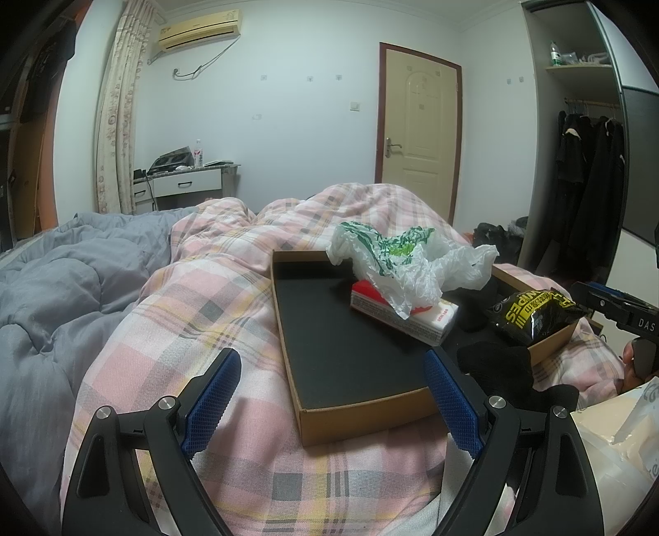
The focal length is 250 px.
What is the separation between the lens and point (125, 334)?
0.378ft

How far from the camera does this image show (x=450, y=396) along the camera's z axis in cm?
7.8

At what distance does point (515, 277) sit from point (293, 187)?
203.2 centimetres

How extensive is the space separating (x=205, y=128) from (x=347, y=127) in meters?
1.23

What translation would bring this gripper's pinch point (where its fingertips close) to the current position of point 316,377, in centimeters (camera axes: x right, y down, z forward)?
(-0.9, 3.1, 3.2)

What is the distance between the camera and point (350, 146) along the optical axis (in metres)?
1.98

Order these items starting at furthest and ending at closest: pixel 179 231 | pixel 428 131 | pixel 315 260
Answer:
1. pixel 428 131
2. pixel 179 231
3. pixel 315 260

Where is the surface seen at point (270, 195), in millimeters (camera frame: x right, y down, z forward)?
(-525, -727, 2054)

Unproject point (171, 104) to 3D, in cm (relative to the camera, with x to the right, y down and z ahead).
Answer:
(-141.1, -154.2, 148.9)

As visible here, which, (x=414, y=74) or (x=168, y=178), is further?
(x=414, y=74)

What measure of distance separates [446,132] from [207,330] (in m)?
2.65

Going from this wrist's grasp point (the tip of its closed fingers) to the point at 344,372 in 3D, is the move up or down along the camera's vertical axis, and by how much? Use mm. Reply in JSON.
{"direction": "down", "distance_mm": 30}

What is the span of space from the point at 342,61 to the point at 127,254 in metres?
2.29

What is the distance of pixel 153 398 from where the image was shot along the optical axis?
0.308ft

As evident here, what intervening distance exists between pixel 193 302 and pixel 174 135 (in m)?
2.34

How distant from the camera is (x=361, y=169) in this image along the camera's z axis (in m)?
2.08

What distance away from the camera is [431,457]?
0.356 feet

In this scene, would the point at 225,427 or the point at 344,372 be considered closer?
the point at 225,427

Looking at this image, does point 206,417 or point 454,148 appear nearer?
point 206,417

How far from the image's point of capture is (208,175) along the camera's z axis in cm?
151.7

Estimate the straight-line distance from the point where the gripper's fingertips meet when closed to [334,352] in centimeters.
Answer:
6.0

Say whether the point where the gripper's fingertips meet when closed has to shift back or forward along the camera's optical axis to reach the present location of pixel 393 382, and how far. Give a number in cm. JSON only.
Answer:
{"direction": "forward", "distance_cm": 3.2}

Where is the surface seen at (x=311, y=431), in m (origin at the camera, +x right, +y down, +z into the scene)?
(-0.010, 0.073, 0.106)

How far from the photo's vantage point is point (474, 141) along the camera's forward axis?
185.9 centimetres

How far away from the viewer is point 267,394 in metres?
0.12

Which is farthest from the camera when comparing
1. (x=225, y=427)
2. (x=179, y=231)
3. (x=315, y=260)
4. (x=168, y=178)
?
(x=168, y=178)

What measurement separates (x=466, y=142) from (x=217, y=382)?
8.968 ft
